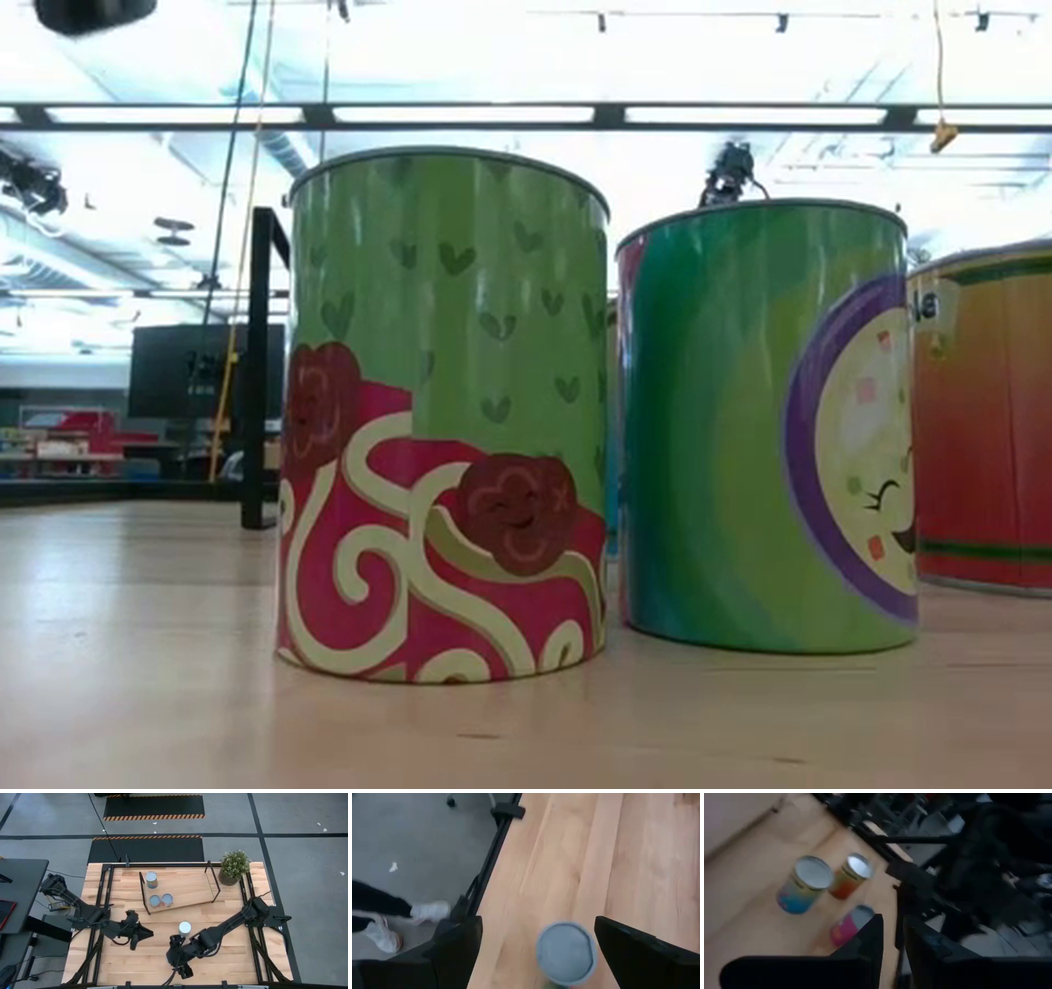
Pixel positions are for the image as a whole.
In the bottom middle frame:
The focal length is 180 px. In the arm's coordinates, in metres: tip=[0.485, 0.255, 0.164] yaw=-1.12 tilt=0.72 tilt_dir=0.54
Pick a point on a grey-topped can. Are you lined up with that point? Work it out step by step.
Grey-topped can: at (566, 953)
Where the gripper would land if lowered vertically: (540, 937)
Gap right in the image ≈ 0.026 m
Gap up in the image ≈ -0.016 m
Image right, in the arm's axes = (cos(yaw), sin(yaw)) = (cos(-1.12), sin(-1.12)) = (0.436, -0.900)
Image up, in the arm's axes = (-sin(yaw), cos(yaw)) = (0.900, 0.436)
Move = gap right * image right + gap up * image up = 0.026 * (0.436, -0.900) + (-0.016) * (0.900, 0.436) = (-0.003, -0.030) m
Target = tip + move = (0.485, 0.255) + (-0.003, -0.030) = (0.482, 0.225) m
Distance to move = sqrt((-0.003)^2 + (-0.030)^2) = 0.030 m
Lined up (within 0.02 m)? 0.030 >= 0.02, so no
